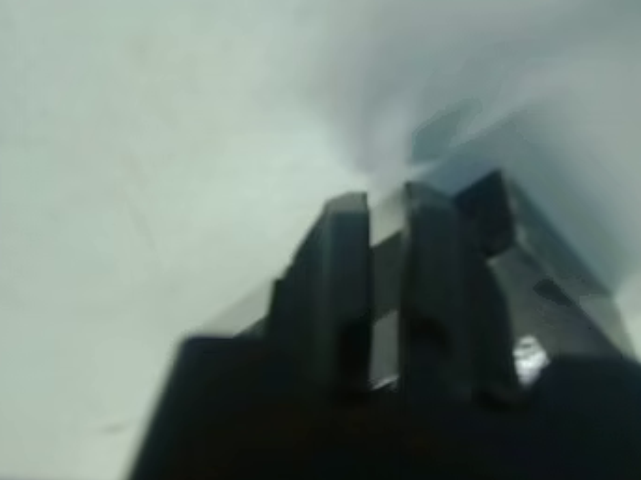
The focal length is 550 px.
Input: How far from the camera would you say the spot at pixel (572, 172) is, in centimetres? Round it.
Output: 11 centimetres
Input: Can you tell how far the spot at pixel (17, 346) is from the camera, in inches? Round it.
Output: 7 inches
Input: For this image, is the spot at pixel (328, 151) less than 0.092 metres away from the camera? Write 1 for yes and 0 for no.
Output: 0
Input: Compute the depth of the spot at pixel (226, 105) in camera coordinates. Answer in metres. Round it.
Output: 0.12 metres
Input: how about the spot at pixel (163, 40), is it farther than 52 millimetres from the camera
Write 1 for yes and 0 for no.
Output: 1
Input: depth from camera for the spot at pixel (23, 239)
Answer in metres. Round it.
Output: 0.15 metres
